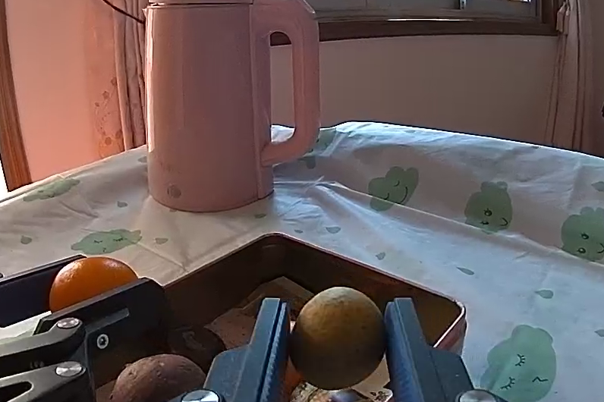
Depth comparison of the pink jug and the small brown round fruit located at (x=337, y=341): the farther is the pink jug.
The breadth of the small brown round fruit located at (x=337, y=341) is about 2.6 cm.
